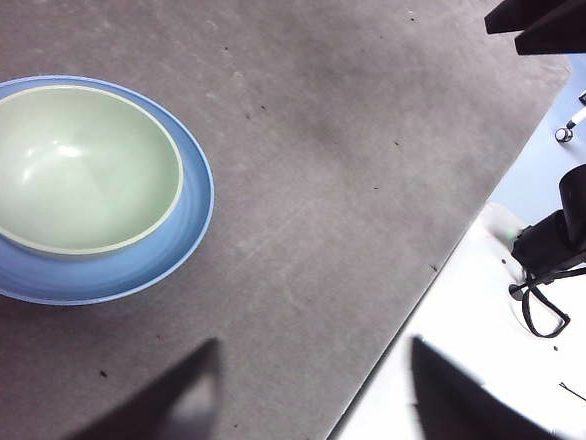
The gripper must shift which way to line up with the bowl seen at (87, 172), left or right? Tell me briefly.
Answer:
From what I can see, left.
What distance is the blue plate seen at (25, 275) from the robot's fingertips? Use inches. Answer in a sentence.
Answer:
The gap is 9.6 inches.
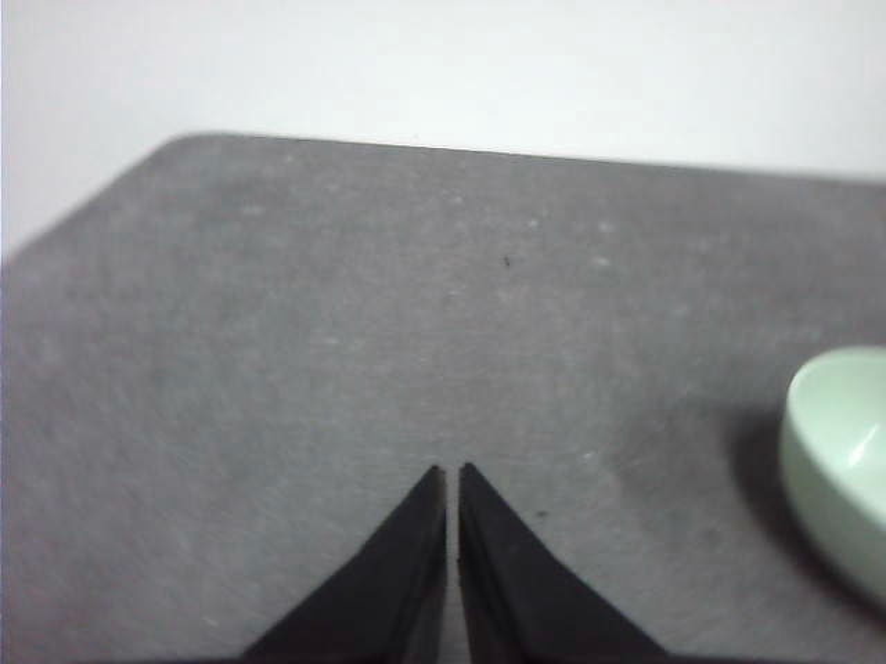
The gripper must shift which way to line up with the bowl seen at (835, 408), left or right? Tell me briefly.
Answer:
From what I can see, right.
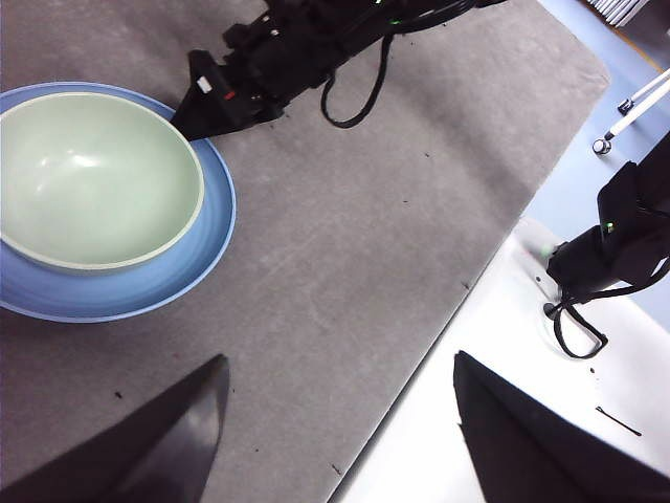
The gripper must shift which way to line up with the blue plate seen at (36, 290), left or right? Tell me briefly.
Answer:
From what I can see, left.
